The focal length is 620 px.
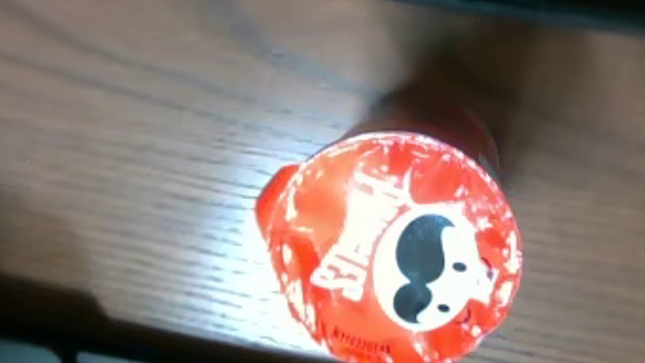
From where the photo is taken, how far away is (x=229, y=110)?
0.895 feet

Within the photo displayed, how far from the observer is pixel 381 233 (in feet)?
0.556

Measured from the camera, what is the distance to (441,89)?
251 mm

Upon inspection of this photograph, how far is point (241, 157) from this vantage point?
0.908 ft

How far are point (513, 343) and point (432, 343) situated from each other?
0.382ft

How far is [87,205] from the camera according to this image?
299 mm

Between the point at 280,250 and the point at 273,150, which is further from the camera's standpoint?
the point at 273,150

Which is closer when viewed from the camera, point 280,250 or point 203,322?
point 280,250

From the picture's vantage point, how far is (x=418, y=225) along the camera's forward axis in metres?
0.166

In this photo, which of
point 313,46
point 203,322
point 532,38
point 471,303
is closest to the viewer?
point 471,303

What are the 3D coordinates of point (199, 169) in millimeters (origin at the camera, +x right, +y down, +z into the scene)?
(-54, -5, 282)

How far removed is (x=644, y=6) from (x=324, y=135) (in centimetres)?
13.7

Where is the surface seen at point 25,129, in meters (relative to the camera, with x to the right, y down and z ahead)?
(-0.135, -0.023, 0.297)

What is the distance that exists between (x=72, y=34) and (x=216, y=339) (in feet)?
0.501

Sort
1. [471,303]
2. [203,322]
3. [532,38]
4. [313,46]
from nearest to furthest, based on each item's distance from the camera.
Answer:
[471,303] < [532,38] < [313,46] < [203,322]

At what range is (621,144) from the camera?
23.9 cm

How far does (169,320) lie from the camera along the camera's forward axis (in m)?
0.305

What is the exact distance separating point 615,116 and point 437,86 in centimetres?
7.3

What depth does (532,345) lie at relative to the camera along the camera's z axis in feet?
0.878

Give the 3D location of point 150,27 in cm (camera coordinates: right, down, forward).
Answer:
(-7.2, -6.5, 27.2)

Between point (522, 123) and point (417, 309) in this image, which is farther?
point (522, 123)

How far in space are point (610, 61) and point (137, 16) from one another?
0.197m

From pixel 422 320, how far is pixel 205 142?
14.5 cm
